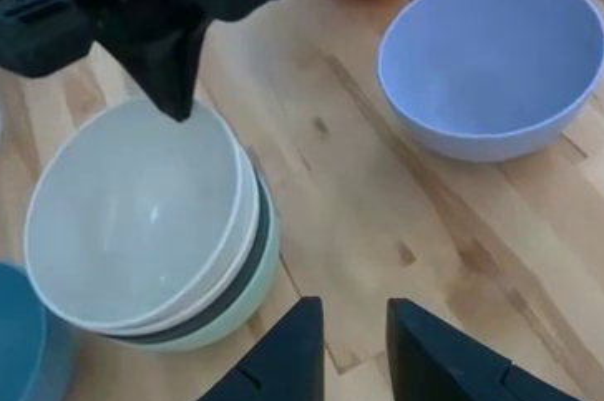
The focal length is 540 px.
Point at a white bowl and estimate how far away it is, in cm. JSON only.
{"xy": [140, 198], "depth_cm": 37.4}
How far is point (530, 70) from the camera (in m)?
0.407
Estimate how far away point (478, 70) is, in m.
0.427
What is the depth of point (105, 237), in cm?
36.3
